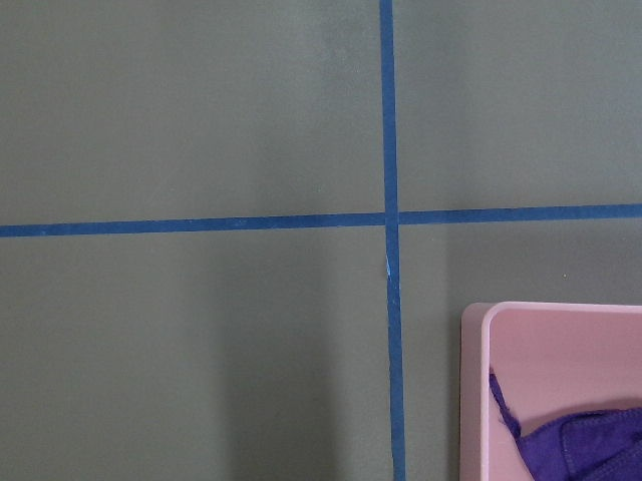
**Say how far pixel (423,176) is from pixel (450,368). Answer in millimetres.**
149 millimetres

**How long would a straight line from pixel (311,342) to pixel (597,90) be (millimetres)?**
292 millimetres

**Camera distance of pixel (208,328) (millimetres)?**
372 millimetres

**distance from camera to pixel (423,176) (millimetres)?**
362 millimetres

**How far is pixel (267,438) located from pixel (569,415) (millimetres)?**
226 millimetres

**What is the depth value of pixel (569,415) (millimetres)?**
337 millimetres

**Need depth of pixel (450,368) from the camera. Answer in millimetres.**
353 millimetres

